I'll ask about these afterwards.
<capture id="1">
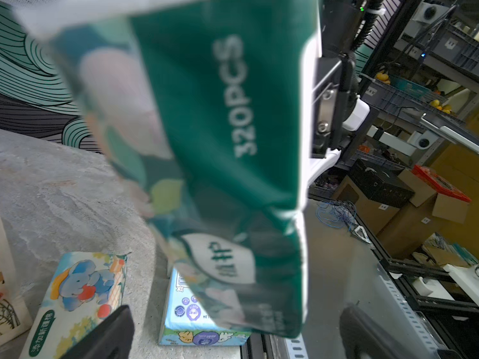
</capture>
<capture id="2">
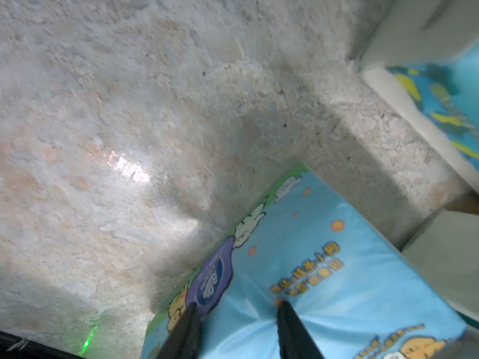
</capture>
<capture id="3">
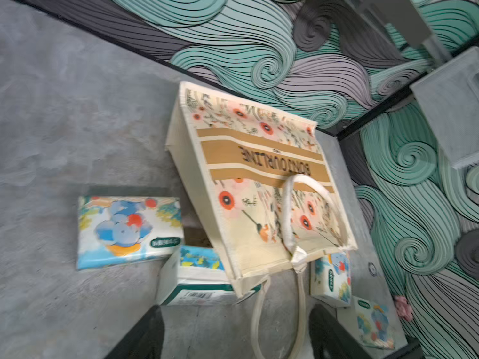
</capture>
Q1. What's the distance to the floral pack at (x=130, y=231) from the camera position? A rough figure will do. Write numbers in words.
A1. thirty centimetres

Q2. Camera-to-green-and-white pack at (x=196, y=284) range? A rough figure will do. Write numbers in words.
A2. twenty-nine centimetres

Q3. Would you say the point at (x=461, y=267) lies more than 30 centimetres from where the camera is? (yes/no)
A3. yes

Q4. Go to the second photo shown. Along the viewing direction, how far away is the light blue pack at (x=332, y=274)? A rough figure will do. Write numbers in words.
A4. eight centimetres

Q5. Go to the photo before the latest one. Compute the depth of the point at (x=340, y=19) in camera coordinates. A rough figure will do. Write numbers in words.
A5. ten centimetres

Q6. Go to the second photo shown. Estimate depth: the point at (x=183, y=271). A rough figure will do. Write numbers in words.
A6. fourteen centimetres

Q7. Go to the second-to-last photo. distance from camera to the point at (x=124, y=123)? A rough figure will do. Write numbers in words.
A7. ten centimetres

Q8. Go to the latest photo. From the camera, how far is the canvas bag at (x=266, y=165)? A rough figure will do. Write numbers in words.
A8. thirty-nine centimetres

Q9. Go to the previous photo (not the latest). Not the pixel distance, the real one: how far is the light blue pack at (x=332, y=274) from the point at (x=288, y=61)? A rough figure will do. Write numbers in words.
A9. nine centimetres

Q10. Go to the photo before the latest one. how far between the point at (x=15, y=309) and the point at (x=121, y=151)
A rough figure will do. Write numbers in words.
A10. thirteen centimetres

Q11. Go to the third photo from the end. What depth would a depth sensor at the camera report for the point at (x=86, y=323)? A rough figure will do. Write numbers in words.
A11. twenty-six centimetres

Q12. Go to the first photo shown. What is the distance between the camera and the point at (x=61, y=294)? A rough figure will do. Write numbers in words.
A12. twenty-seven centimetres

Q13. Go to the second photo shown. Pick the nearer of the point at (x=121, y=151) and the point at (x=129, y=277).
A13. the point at (x=121, y=151)

